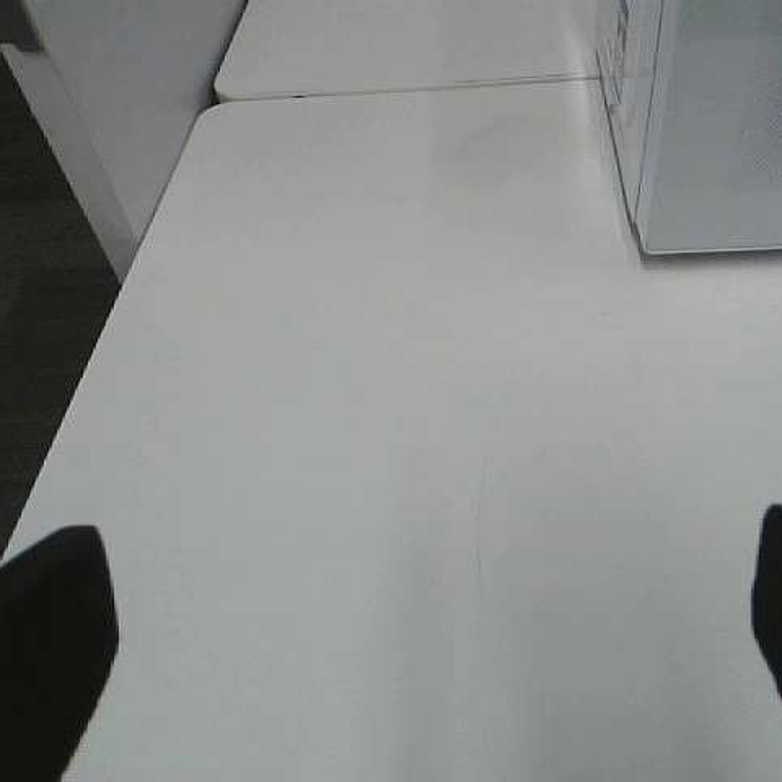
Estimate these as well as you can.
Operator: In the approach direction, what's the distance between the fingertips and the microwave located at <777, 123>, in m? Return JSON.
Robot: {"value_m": 0.362}
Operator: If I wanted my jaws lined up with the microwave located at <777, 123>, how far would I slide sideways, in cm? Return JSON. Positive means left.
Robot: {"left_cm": -20.1}
